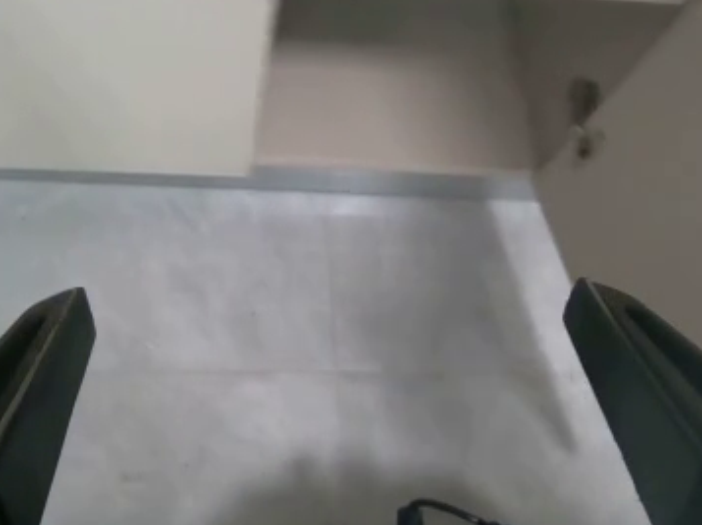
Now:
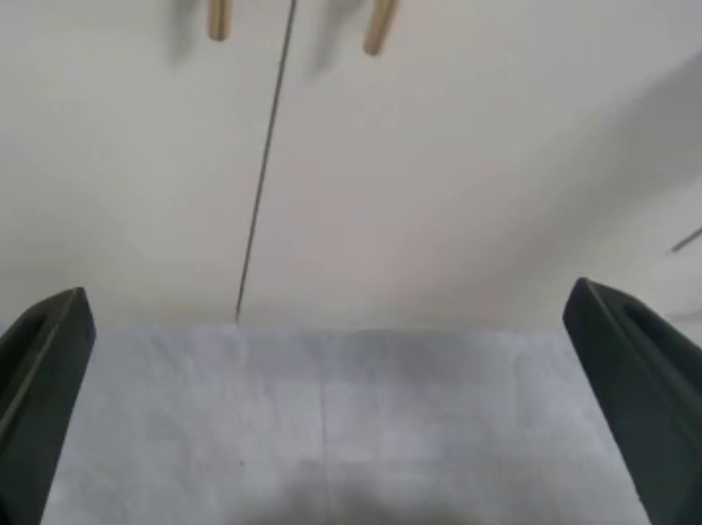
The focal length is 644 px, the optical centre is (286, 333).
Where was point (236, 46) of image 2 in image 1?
out of view
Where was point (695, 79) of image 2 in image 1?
out of view
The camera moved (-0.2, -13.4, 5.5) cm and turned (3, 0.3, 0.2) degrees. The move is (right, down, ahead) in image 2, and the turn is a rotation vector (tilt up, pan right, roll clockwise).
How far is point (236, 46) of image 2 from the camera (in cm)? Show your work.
Match in image 1: out of view, so can't triangulate
Depth ≈ 32.9 cm
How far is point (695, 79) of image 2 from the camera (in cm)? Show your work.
Match in image 1: out of view, so can't triangulate
Depth ≈ 37.9 cm
